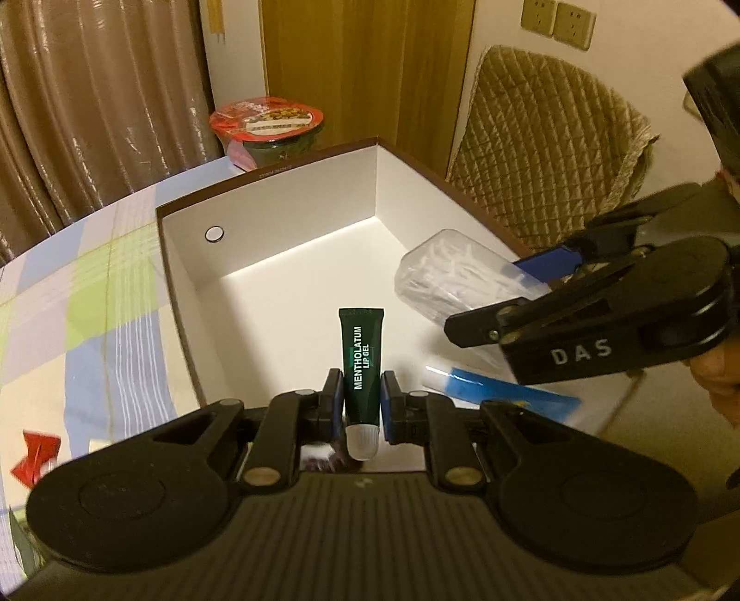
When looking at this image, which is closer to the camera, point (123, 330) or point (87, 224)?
point (123, 330)

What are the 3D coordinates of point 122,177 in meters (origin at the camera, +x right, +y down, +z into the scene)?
(-1.029, -0.499, 1.148)

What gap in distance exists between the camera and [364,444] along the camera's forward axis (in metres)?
0.138

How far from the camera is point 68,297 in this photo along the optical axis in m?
0.340

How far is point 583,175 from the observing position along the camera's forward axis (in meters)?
0.510

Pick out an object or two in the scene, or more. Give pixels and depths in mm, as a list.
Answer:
- lip gel tube (362, 361): 155 mm

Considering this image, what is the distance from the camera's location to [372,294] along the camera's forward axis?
0.356 m

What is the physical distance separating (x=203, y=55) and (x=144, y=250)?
40.99 inches

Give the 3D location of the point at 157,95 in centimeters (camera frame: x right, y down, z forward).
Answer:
(-79.0, -76.2, 98.0)

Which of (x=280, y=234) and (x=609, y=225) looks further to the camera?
(x=280, y=234)

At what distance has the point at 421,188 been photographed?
0.320 meters

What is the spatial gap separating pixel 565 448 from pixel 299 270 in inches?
13.30

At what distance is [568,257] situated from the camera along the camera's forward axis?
167mm

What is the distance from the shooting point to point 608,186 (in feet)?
1.525

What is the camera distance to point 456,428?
0.079m

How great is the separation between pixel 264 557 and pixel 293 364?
0.883 feet

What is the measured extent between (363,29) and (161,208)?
52.6 centimetres

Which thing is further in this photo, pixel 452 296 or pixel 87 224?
pixel 87 224
